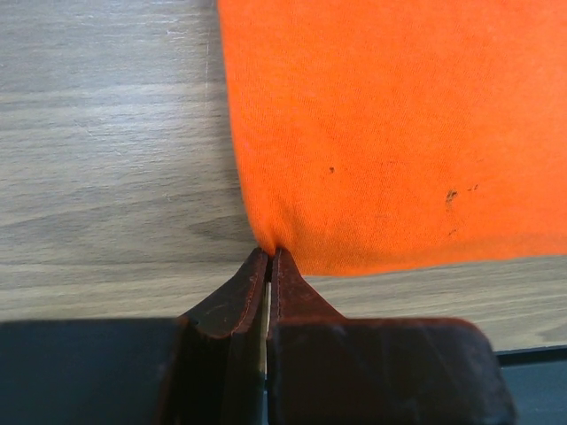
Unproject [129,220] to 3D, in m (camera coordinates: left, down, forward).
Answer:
(0.060, 0.001, 0.133)

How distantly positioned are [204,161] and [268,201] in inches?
1.07

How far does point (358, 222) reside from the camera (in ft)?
0.45

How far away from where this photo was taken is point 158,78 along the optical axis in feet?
0.35

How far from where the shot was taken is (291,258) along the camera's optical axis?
5.09 inches

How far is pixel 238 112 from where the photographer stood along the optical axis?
0.360ft

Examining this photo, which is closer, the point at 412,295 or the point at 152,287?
the point at 152,287

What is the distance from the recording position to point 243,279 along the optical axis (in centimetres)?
10.5

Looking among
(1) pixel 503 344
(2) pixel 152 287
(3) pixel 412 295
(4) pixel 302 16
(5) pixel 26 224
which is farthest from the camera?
(1) pixel 503 344

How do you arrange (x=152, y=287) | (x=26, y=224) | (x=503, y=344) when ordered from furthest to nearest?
(x=503, y=344) > (x=152, y=287) > (x=26, y=224)

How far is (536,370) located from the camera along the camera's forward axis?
22.7 centimetres

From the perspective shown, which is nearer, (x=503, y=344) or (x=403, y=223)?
(x=403, y=223)

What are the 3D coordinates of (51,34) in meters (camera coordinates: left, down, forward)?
(0.065, -0.051, 0.096)

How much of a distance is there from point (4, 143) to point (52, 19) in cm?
4.5

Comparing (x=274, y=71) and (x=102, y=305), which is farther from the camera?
(x=102, y=305)

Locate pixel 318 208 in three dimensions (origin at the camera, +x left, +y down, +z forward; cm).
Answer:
(-1.2, -0.3, 13.2)

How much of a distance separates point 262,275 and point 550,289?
17.2 cm

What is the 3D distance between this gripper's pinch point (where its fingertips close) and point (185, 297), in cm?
4.7

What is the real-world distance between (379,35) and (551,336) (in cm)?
22.1

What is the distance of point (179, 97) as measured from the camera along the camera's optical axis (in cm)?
10.9

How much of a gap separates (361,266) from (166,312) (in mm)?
94

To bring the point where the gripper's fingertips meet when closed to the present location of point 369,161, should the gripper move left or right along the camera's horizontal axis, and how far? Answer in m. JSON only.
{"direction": "right", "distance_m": 0.036}

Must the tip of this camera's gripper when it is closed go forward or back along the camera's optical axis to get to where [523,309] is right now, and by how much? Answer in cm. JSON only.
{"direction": "forward", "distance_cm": 4.6}

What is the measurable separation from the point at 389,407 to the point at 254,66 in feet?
0.32

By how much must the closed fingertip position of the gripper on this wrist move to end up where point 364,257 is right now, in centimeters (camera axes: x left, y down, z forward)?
(-4.0, 0.1, 0.1)

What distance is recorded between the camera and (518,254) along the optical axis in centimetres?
16.0

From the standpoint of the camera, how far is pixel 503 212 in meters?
0.14
